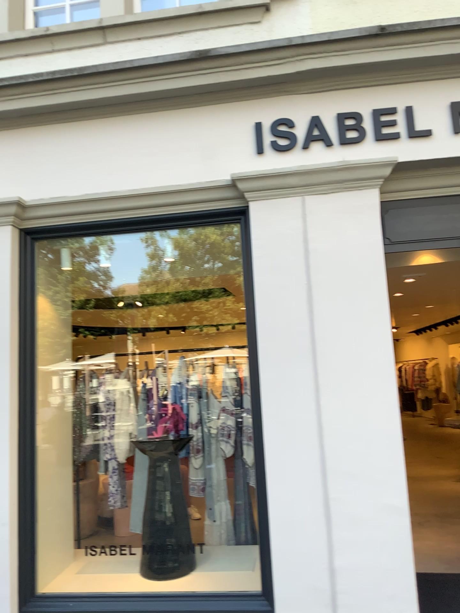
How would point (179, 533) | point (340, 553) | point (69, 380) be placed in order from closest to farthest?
point (340, 553) < point (179, 533) < point (69, 380)

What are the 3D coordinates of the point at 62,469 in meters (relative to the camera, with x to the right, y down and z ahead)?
(-1.13, 1.11, 3.43)

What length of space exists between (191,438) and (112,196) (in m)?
1.88

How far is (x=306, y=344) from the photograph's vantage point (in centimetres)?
269

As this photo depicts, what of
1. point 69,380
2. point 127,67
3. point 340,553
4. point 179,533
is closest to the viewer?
point 340,553

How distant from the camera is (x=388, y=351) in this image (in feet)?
8.75

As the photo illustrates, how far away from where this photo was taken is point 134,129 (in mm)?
2998

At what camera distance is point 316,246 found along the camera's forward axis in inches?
109

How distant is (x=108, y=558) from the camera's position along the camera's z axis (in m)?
3.34

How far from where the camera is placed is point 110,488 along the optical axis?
12.3 ft

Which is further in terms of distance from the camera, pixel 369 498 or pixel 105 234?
pixel 105 234

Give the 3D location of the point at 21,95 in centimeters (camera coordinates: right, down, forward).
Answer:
(-120, -119, 292)

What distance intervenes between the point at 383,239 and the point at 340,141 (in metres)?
0.62

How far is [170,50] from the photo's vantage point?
2.94 metres

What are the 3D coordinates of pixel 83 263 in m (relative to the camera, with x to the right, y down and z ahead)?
(-0.94, -0.26, 3.26)

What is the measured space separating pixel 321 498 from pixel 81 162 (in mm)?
2293

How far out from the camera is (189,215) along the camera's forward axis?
9.68ft

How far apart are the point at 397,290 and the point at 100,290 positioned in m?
2.58

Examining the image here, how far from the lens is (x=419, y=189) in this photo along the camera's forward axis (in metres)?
2.95

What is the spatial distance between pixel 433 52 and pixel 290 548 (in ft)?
8.73

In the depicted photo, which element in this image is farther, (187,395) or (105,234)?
(187,395)

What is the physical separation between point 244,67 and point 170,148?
0.60 m

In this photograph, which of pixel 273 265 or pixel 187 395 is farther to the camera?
pixel 187 395
